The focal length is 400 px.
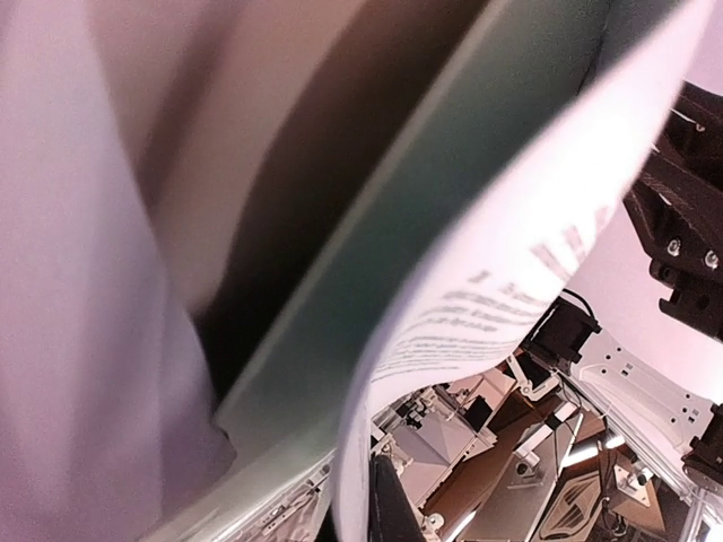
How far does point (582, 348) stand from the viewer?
0.45 metres

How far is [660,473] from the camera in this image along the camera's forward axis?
0.67m

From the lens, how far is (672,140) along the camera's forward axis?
0.336ft

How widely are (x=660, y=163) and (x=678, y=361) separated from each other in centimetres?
70.5

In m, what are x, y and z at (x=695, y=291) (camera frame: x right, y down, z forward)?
(0.135, 0.008, 0.123)

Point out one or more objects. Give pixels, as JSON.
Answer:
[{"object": "sheet", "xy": [508, 260]}, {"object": "blurred green board", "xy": [429, 226]}]

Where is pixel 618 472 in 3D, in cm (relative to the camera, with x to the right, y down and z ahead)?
(60.8, 47.7, 72.9)

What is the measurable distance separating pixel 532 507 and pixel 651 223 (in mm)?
851

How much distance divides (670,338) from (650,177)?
26.52 inches

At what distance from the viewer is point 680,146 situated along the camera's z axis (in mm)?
101

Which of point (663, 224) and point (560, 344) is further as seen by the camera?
point (560, 344)

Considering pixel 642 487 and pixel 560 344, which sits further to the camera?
pixel 642 487

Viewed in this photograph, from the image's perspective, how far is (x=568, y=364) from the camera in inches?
18.20

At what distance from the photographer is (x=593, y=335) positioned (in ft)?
1.49

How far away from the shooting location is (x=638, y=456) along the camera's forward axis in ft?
2.35

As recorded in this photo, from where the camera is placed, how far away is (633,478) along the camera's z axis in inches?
28.16

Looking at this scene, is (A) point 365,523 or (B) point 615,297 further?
(B) point 615,297

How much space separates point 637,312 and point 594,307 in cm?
9.1
